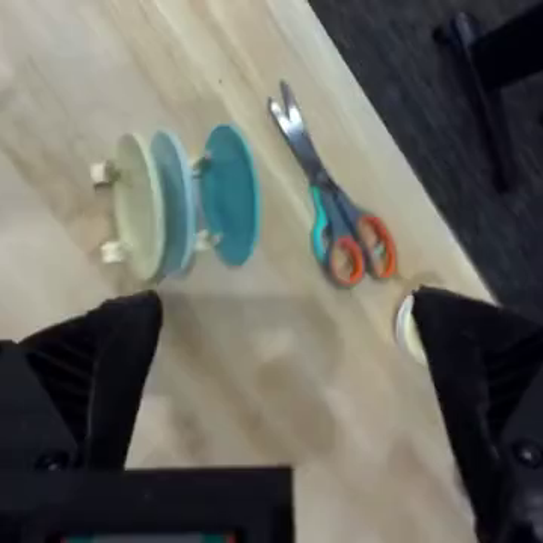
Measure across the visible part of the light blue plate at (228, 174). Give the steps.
Physical span ~ 12.0 cm
Edges: (229, 125), (229, 264)
Span in the image = 264 - 125 = 139 px
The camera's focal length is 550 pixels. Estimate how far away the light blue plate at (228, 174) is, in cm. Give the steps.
Distance = focal length * physical span / span in the image = 550 * 12.0 / 139 = 47.5 cm
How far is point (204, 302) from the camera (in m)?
0.512
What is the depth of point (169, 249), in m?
0.397
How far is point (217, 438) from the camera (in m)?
0.519
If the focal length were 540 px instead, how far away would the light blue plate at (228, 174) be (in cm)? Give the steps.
Distance = focal length * physical span / span in the image = 540 * 12.0 / 139 = 46.6 cm
